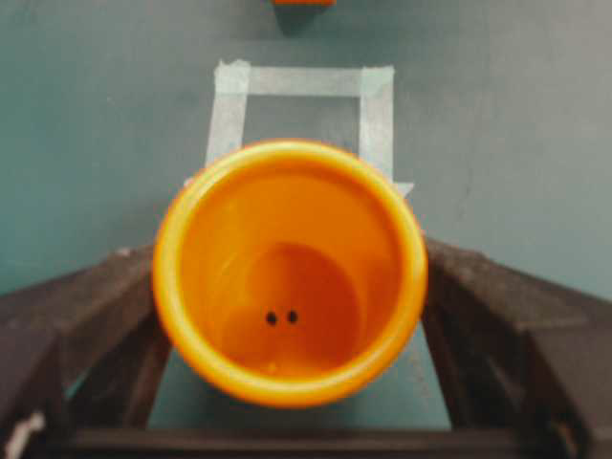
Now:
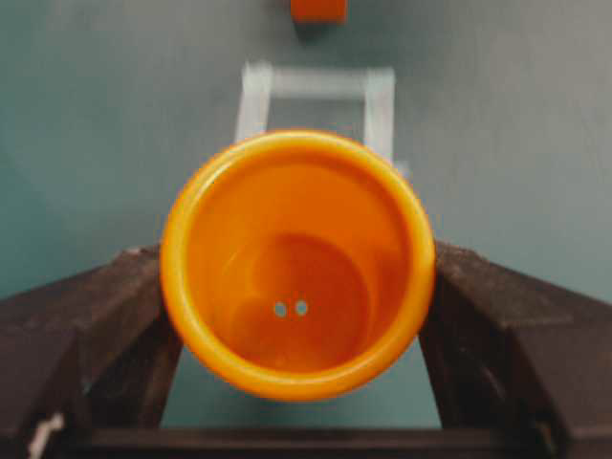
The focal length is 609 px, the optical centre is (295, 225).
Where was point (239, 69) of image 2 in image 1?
[210, 66]
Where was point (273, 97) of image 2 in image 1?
[250, 95]
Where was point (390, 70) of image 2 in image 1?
[388, 64]
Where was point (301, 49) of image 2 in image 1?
[284, 41]
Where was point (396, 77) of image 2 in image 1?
[395, 73]
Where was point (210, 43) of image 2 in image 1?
[178, 35]
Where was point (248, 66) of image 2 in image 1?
[221, 62]
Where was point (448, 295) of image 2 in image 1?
on the gripper
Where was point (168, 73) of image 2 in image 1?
[128, 70]
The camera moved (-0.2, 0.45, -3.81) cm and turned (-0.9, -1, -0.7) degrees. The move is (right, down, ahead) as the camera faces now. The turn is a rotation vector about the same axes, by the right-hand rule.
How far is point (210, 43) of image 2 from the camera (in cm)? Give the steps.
In image 1: (178, 35)
Lens distortion: small
With the camera's turn undone = (178, 35) rotated by (0.9, 1, 0.7) degrees = (191, 24)
Parallax in x = 191 - 210 = -19 px
Pixels from centre = 191 - 295 = -104 px
Depth = (focal length × move right - pixels from centre × move ahead) / parallax = (609 × (-0.2) - (-104) × (-3.81)) / (-19) = (-121.8 - 396.24) / (-19) = -518.04 / (-19) = 27.3 cm
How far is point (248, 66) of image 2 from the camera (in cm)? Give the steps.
In image 1: (221, 62)
Lens distortion: small
With the camera's turn undone = (221, 62) rotated by (0.9, 1, 0.7) degrees = (234, 51)
Parallax in y = 51 - 66 = -15 px
Pixels from centre = 51 - 225 = -174 px
Depth = (focal length × move down - pixels from centre × move ahead) / parallax = (609 × 0.45 - (-174) × (-3.81)) / (-15) = (274.05 - 662.94) / (-15) = -388.89 / (-15) = 25.9 cm
